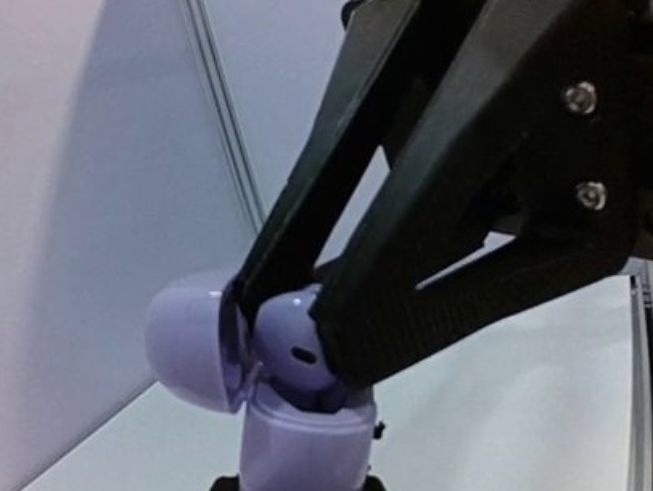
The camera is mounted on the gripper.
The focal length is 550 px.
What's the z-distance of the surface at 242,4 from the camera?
About 960 millimetres
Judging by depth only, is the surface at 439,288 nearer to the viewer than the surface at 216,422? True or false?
True
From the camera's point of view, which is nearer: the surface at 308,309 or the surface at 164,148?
The surface at 308,309
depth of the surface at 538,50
About 80 millimetres
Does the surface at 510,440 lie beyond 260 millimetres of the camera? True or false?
True
